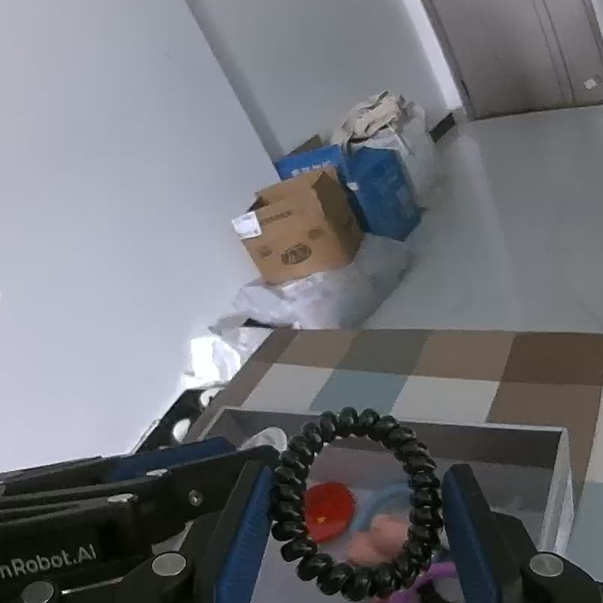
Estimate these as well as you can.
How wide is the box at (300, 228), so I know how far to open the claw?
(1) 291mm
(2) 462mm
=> 1
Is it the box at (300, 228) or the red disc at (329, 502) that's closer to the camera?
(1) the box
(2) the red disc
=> 2
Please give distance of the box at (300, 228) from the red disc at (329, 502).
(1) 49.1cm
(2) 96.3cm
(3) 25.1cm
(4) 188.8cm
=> 2
